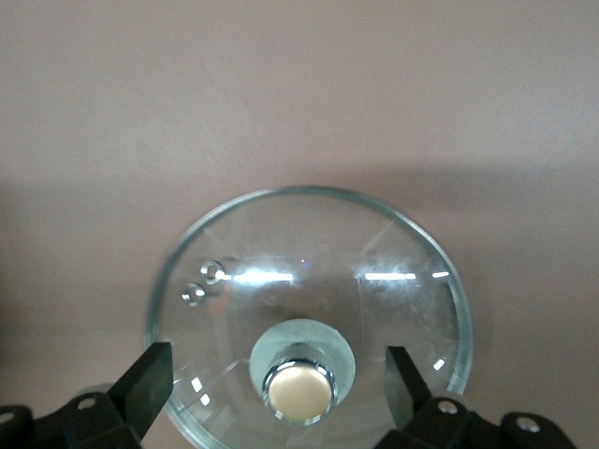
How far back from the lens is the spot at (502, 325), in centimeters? The camera is 26.9 cm from the spot at (502, 325).
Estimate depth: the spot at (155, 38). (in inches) It's roughly 9.5 in from the lens.
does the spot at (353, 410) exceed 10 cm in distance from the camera yep
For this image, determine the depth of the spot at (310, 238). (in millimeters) It's about 259 mm away.
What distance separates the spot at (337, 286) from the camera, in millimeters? The camera is 265 mm from the spot at (337, 286).
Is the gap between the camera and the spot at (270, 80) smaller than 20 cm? nope
